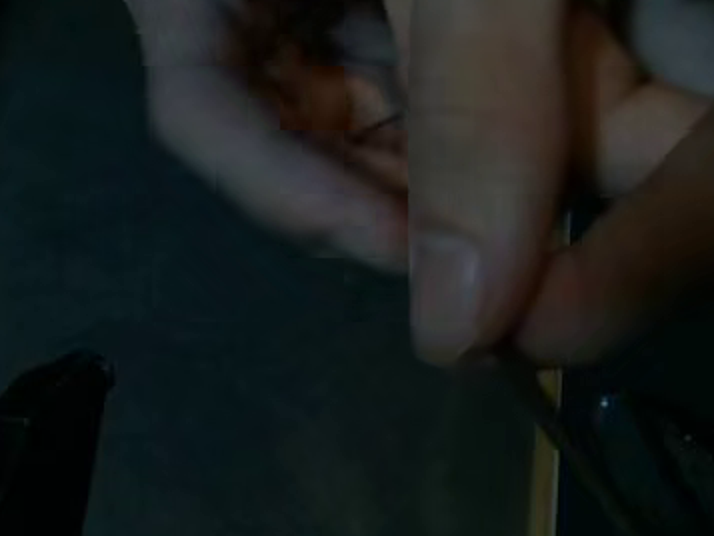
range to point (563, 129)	96 mm
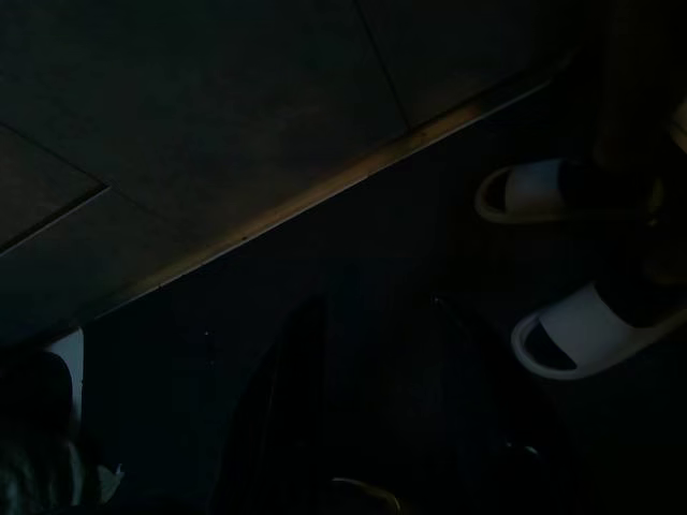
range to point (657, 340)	542 mm
